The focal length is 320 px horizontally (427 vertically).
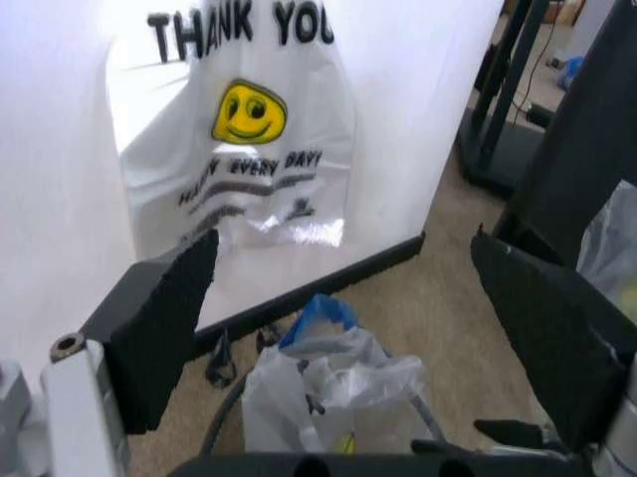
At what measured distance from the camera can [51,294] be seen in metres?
0.40

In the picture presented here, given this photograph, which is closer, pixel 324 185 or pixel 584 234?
pixel 324 185

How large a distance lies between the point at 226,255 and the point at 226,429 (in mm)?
220

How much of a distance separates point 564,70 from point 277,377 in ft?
9.11

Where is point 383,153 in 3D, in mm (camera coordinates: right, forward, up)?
(128, 610, 124)

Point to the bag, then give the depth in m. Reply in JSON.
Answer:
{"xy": [328, 369], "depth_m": 0.332}

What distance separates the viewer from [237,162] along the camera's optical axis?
0.43 metres

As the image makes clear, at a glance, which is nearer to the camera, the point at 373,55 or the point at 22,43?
the point at 22,43

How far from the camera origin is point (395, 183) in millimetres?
680

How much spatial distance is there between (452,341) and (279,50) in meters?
0.60

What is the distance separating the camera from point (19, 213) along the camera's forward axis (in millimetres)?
336

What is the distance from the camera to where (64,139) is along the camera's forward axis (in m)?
0.33

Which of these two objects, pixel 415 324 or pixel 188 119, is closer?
pixel 188 119

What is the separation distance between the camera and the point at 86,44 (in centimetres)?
29.9

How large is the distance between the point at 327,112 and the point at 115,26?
245mm

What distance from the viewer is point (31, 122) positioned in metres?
0.31

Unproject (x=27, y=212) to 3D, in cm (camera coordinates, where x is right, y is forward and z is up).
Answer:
(-30.6, 33.9, 2.3)

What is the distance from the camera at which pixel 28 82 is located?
0.954 ft
